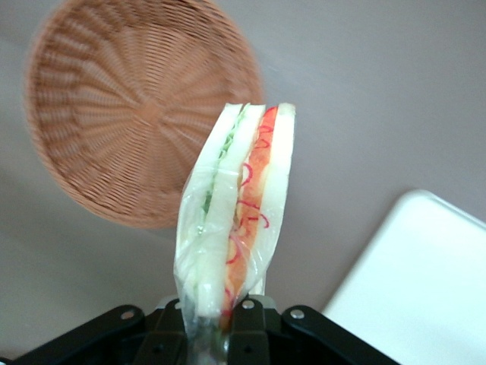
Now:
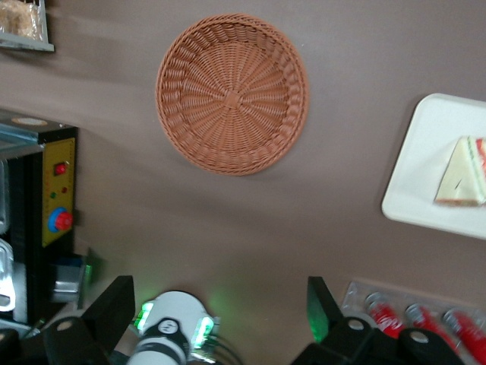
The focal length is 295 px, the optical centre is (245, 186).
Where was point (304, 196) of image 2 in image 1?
hidden
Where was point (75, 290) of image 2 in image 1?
out of view
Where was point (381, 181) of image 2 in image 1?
[329, 285]
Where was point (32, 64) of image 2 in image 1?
out of view
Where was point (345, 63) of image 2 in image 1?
[323, 114]
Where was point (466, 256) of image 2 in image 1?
out of view
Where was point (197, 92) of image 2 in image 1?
[103, 85]
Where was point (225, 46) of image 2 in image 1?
[161, 32]
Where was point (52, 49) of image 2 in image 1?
out of view
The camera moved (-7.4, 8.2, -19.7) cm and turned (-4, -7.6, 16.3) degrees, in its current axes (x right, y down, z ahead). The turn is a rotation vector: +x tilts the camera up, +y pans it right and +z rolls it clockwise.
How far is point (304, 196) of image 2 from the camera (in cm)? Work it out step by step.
In image 1: hidden, so can't triangulate
Estimated depth ~ 65.7 cm
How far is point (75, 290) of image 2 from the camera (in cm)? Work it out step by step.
In image 1: out of view, so can't triangulate
Estimated depth ~ 70.5 cm
